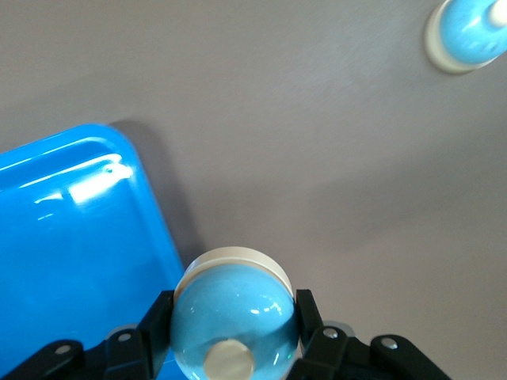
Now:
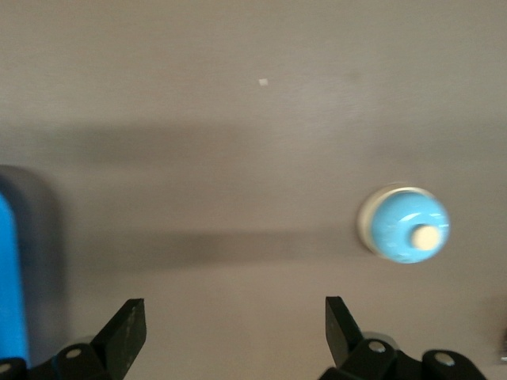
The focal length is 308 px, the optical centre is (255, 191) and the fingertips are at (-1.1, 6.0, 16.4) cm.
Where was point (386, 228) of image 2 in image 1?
[461, 32]
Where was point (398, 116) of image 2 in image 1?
out of view
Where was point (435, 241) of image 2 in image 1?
out of view
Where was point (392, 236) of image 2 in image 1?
[470, 34]
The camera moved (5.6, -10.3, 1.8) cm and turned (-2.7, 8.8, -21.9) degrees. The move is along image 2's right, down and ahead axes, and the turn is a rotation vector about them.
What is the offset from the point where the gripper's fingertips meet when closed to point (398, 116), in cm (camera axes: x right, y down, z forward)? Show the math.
Same point in image 1: out of view, so can't triangulate
Estimated depth ≈ 24.4 cm
Right of the camera ≈ 11.5 cm
Down from the camera ≈ -6.0 cm
From the fingertips = (right, down, depth) − fingertips = (11.5, -6.0, 24.4) − (-1.1, 6.0, 16.4) = (12.6, -12.0, 8.0) cm
Between the fingers? no
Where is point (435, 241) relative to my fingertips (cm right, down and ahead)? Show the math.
Same point in image 1: out of view, so can't triangulate
Estimated depth ≈ 22.4 cm
Right of the camera = (x − centre x) × depth ÷ focal length = (435 − 255) × 22.4 ÷ 308 = 13.1 cm
Down from the camera = (y − centre y) × depth ÷ focal length = (241 − 191) × 22.4 ÷ 308 = 3.6 cm
From the fingertips = (right, down, depth) − fingertips = (13.1, 3.6, 22.4) − (-1.1, 6.0, 16.4) = (14.2, -2.4, 6.0) cm
Between the fingers? no
